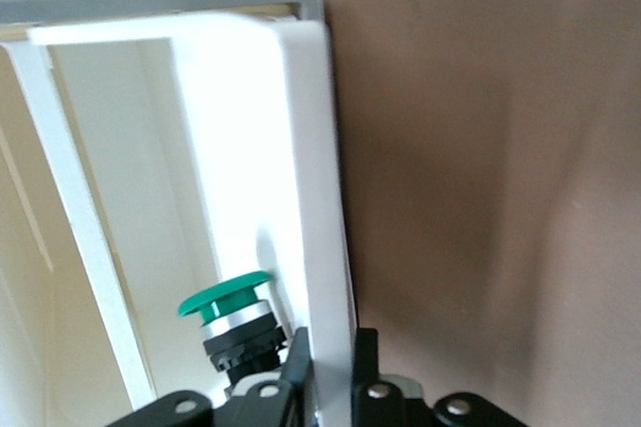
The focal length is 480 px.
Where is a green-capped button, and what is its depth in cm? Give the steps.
Location: (228, 297)
Edges: (182, 316), (272, 278)
Apparent size = √((272 − 182)² + (316 − 278)²) = 98 px
True size ≈ 4.0 cm
Depth = focal length × true size / apparent size = 480 × 4.0 / 98 = 19.6 cm
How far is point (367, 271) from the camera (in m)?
0.329
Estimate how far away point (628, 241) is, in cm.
15.9
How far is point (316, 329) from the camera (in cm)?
13.7
